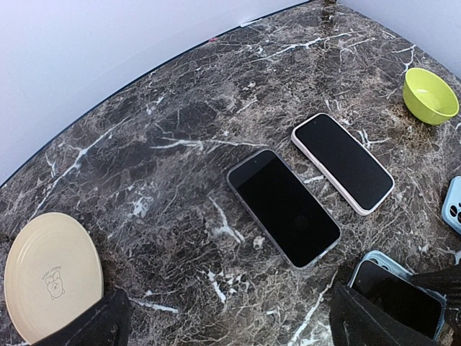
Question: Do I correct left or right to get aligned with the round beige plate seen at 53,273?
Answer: left

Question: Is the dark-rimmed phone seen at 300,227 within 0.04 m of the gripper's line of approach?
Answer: no

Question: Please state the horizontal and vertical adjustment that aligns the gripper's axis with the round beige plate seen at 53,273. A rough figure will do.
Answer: left 0.25 m, down 0.15 m

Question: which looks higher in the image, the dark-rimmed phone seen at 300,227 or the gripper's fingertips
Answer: the dark-rimmed phone seen at 300,227

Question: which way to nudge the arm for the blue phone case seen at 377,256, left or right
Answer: right

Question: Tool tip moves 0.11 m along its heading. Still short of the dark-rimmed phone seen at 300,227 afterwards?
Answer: yes

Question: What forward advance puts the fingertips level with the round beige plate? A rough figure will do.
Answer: ~0.13 m

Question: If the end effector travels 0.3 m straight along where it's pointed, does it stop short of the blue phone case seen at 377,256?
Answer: no

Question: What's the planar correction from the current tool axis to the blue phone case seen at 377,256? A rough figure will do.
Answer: right 0.18 m, down 0.10 m

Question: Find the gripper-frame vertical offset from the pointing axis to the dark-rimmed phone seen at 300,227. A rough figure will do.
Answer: down 0.08 m

